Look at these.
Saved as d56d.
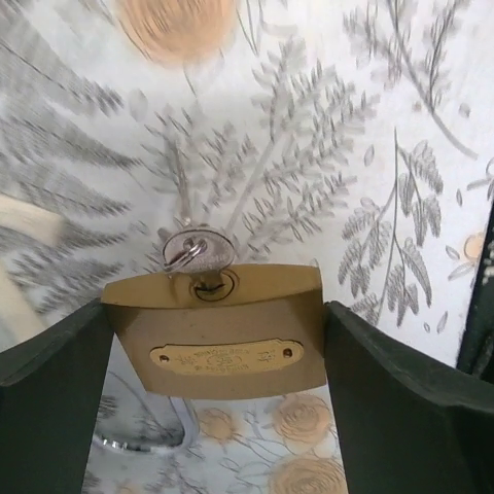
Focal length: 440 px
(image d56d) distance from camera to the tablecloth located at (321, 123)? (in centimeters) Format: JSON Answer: {"estimate_cm": 15.4}
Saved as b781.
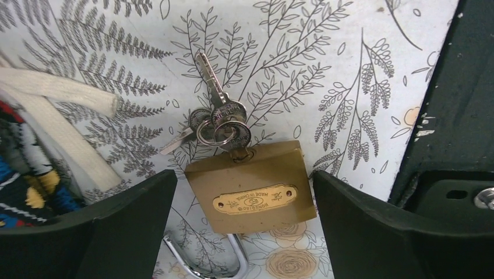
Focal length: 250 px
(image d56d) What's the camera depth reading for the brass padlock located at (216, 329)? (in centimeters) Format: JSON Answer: {"estimate_cm": 13.0}
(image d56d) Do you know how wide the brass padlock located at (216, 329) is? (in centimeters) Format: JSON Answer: {"estimate_cm": 6.4}
